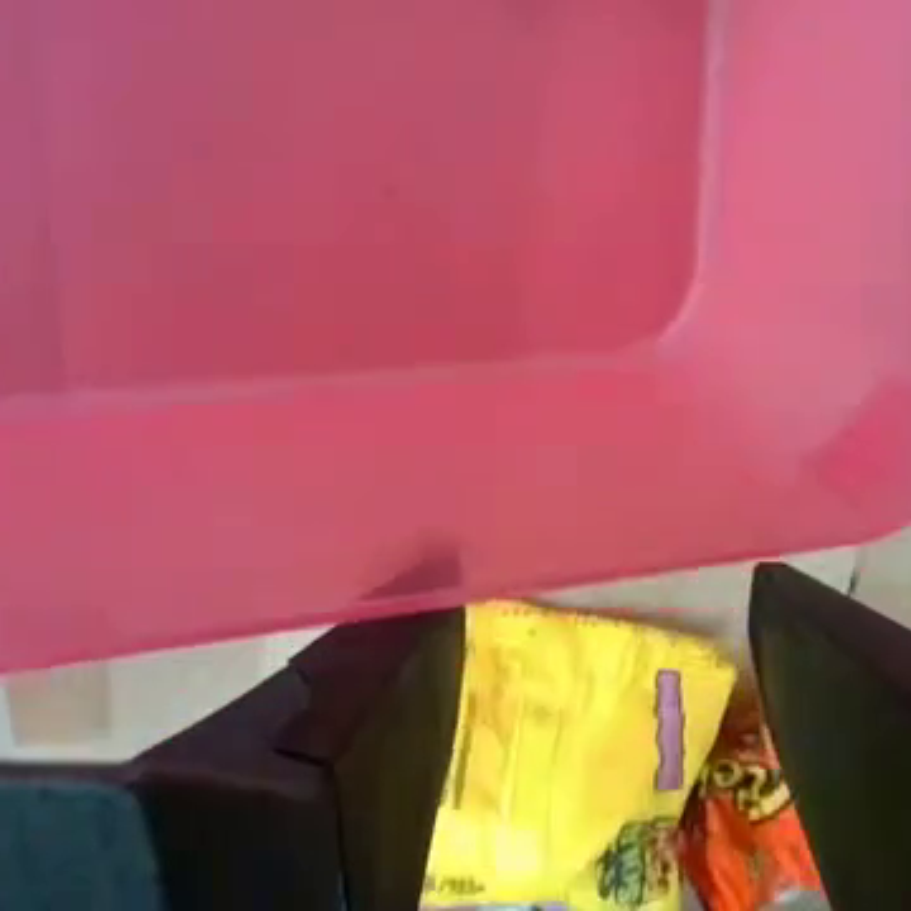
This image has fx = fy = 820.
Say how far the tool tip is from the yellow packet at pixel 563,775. 0.072 m.
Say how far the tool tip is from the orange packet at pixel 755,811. 0.100 m.
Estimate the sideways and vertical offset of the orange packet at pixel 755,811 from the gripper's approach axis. 0.037 m right, 0.079 m down.
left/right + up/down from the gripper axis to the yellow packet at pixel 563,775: 0.006 m left, 0.061 m down.
